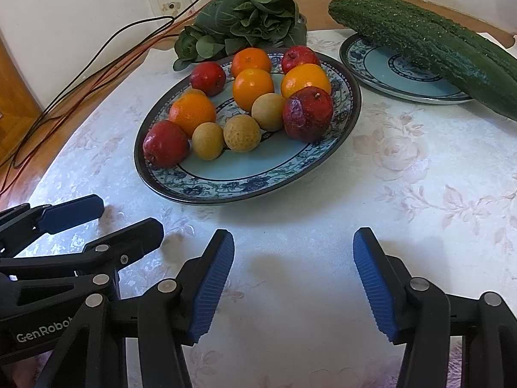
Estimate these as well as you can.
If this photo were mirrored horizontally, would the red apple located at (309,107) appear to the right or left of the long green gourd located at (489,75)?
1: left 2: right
2: right
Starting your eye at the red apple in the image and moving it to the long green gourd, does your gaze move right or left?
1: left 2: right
2: right
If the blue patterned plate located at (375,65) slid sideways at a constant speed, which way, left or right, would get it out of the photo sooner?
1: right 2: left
1: right
